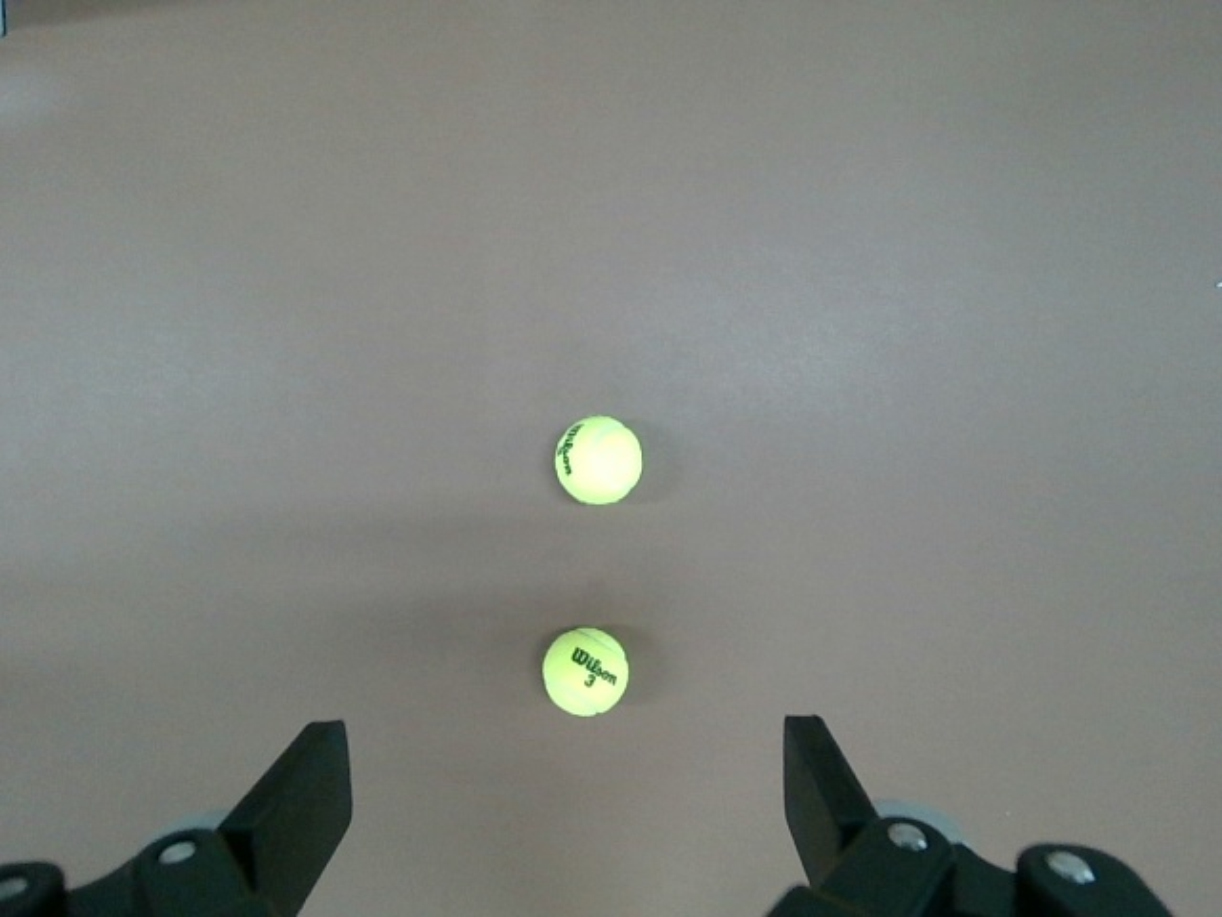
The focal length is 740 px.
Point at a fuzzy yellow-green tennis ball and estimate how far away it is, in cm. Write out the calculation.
Position in the image: (583, 663)
Opposite edges: (585, 629), (585, 715)
Apparent size = 715 − 629 = 86 px
Real size ≈ 6.6 cm
Distance = focal length × real size ÷ apparent size = 740 × 6.6 ÷ 86 = 56.8 cm
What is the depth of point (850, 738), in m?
0.617
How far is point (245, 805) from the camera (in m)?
0.116
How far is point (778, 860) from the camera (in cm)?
63.0
